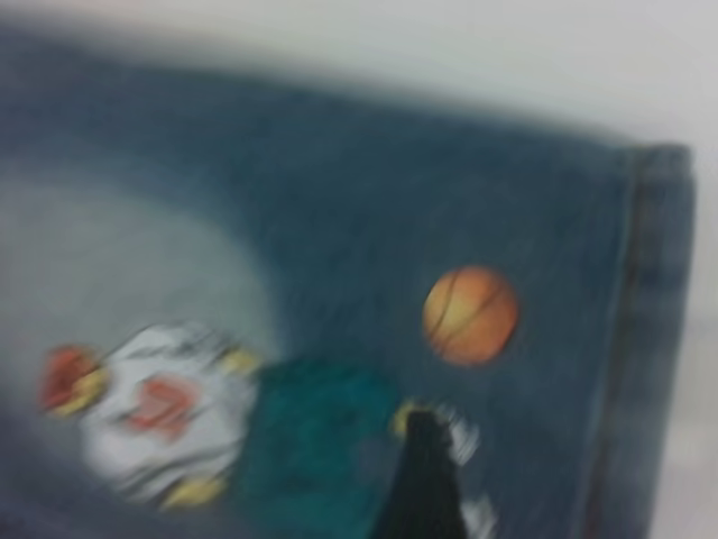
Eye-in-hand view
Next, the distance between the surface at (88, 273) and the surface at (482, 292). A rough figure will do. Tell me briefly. Straight line: 17 centimetres.
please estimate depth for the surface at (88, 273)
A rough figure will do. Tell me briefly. Roughly 30 centimetres from the viewpoint.
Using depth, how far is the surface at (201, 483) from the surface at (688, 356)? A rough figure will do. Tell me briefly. Around 19 centimetres.
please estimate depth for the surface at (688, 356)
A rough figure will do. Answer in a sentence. It's 24 centimetres away.
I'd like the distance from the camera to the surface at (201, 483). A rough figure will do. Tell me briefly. About 27 centimetres from the camera.
